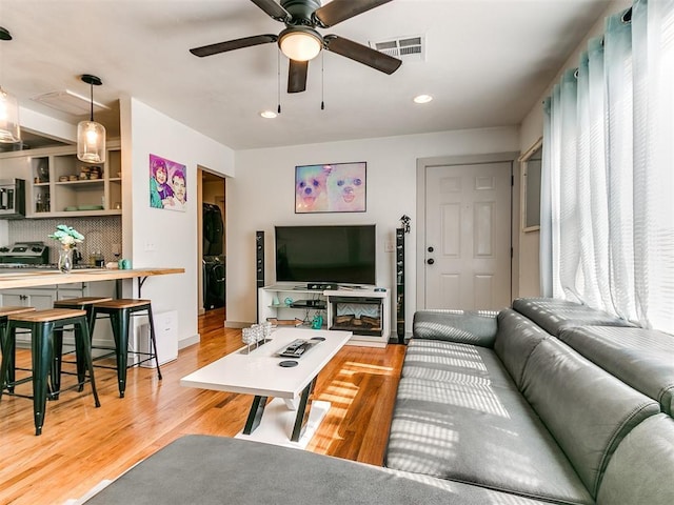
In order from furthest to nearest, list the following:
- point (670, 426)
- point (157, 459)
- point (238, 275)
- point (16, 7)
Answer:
point (238, 275)
point (16, 7)
point (157, 459)
point (670, 426)

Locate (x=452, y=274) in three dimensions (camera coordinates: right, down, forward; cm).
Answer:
(141, 26, 422)

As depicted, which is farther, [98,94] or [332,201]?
[332,201]

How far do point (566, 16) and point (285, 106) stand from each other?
2.31 meters

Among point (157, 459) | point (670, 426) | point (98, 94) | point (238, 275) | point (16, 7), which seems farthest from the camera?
point (238, 275)

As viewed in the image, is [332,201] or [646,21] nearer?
[646,21]

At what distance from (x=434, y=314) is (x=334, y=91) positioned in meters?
2.12

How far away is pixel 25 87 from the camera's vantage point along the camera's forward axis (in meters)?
3.00

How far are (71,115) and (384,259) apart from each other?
3.80 m

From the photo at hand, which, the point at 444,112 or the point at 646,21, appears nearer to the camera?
the point at 646,21

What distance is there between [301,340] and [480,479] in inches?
58.2

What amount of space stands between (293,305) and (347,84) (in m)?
2.67

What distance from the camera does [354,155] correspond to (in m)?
4.49

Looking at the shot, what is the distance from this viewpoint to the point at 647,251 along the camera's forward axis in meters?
1.50

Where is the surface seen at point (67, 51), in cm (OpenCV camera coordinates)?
(-191, -143, 245)

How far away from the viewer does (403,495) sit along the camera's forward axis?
2.85 feet

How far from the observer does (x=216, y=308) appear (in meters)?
6.54

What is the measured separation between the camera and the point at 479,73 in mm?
2795

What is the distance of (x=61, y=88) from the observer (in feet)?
9.91

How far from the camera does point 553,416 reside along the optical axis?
129 cm

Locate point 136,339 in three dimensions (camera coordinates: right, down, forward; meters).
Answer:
(-1.90, 0.82, 3.28)

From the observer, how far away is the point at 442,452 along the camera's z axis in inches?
45.4

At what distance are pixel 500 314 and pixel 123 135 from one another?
366cm
